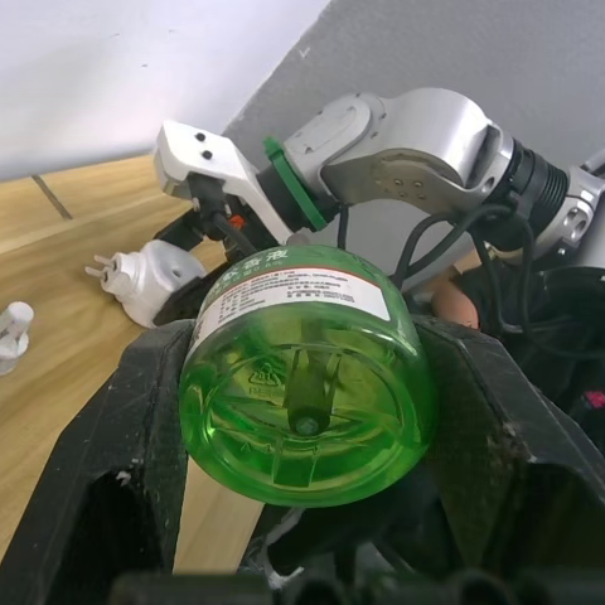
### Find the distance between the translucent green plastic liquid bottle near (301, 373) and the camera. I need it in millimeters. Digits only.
79

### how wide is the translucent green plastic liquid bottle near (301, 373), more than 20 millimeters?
Yes

